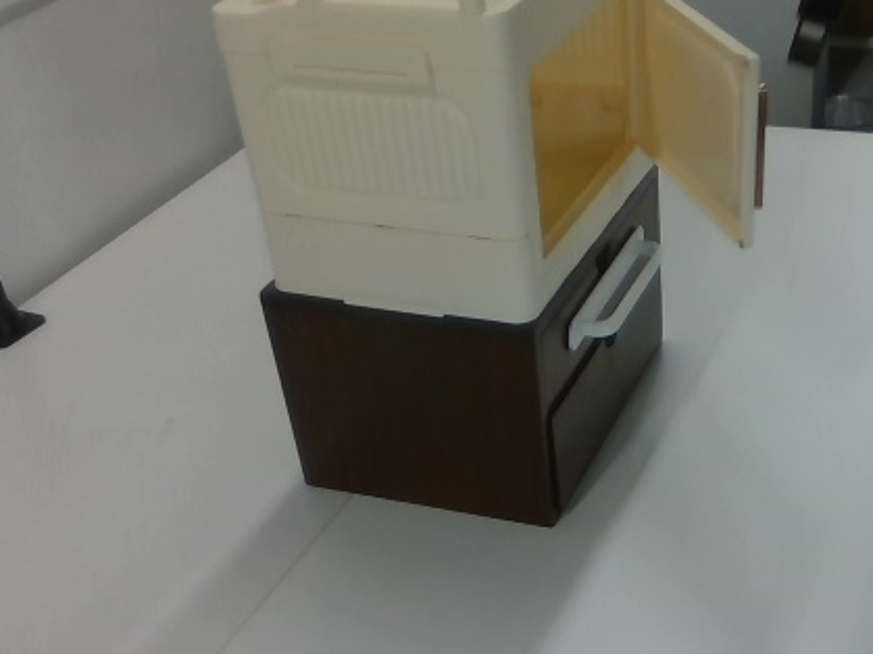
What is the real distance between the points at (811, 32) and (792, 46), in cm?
2.0
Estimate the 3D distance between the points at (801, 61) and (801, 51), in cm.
1.2
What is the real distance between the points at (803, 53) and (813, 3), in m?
0.045
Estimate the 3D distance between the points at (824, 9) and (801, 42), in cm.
3.9
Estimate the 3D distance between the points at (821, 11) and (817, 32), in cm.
2.7
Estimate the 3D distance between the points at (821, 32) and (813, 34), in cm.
0.9
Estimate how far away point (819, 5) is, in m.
0.860
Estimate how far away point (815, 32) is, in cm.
88.5
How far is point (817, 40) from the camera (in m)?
0.889
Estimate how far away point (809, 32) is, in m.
0.889
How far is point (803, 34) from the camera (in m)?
0.889
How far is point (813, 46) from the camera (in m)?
0.893
